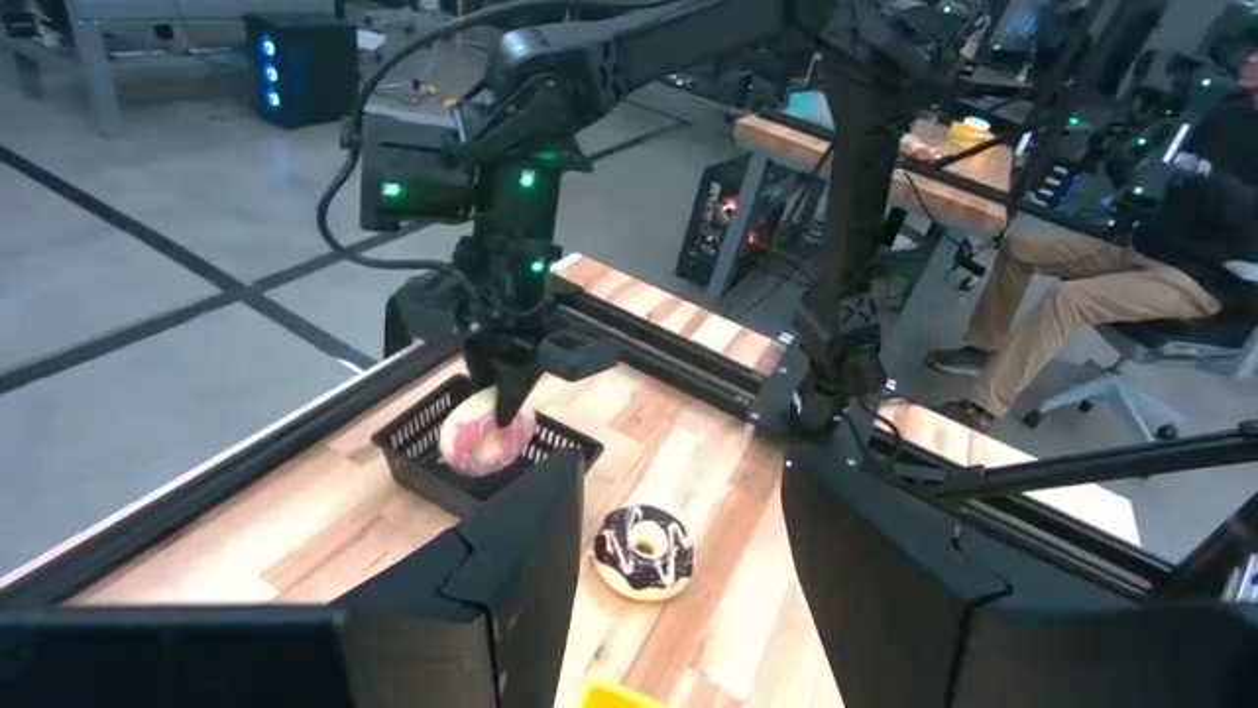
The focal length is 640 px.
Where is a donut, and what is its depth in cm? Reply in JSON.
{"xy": [643, 549], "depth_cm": 50.0}
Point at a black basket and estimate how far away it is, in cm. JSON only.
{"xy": [407, 439], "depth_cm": 53.6}
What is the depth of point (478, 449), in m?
0.50
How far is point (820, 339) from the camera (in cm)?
60.6
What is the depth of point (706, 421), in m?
0.69
